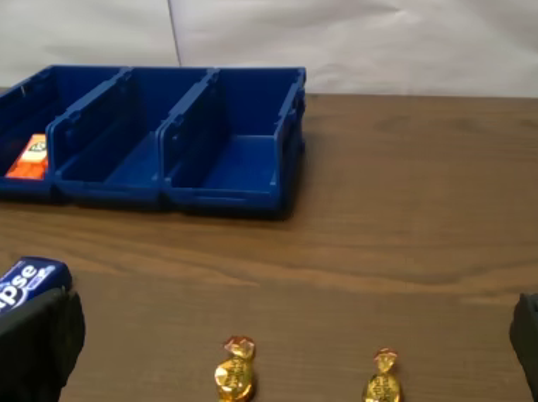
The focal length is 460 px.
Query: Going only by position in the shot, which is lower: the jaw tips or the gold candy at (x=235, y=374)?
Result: The gold candy at (x=235, y=374)
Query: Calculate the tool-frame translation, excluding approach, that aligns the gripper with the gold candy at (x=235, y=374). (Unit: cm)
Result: 4.0 cm left, 15.9 cm down
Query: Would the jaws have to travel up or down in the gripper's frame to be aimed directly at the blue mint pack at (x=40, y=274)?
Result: Down
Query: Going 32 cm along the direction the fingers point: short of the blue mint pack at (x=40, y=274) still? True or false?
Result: False
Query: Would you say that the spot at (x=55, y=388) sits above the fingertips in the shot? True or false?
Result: False
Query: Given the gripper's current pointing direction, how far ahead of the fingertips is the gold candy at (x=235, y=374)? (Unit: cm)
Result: 9.5 cm
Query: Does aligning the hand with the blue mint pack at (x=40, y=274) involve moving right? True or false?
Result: False
